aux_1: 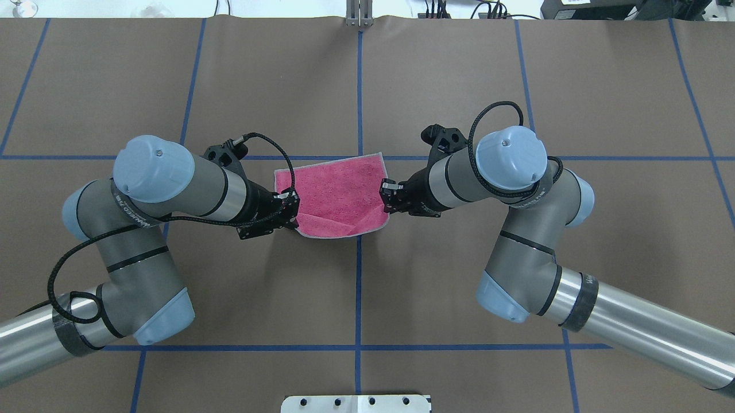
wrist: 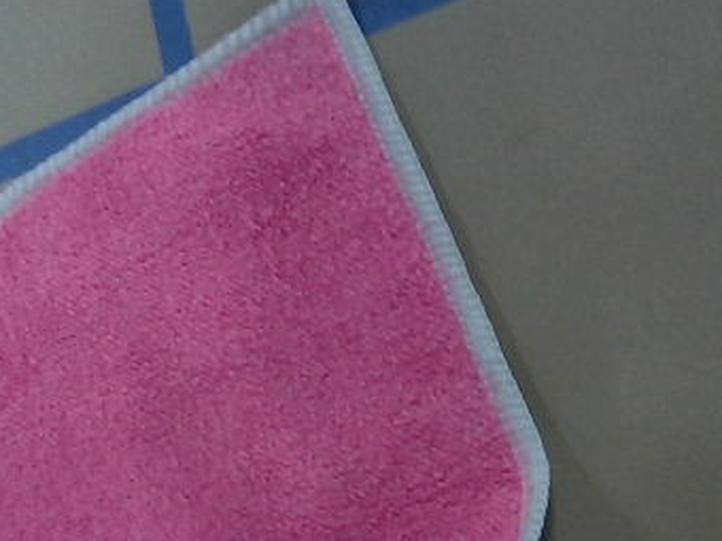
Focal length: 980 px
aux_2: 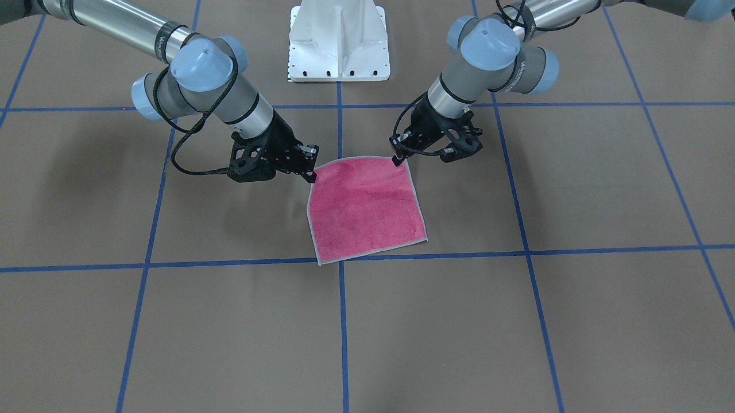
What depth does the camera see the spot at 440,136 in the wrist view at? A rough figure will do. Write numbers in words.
twenty-three centimetres
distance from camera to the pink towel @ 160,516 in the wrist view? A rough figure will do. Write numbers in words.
twenty-five centimetres
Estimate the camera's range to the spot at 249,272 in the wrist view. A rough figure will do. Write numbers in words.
twenty-four centimetres
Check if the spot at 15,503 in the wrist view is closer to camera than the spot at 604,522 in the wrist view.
no
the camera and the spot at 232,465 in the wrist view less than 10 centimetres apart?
no
